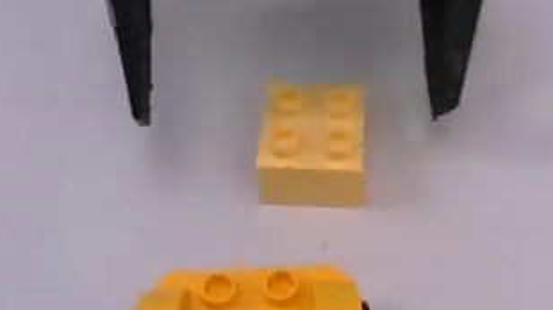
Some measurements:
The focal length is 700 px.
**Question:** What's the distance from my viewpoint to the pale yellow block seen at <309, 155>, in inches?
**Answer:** 8.2in

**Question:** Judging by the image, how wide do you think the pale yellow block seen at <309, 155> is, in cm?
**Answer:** 3.1cm

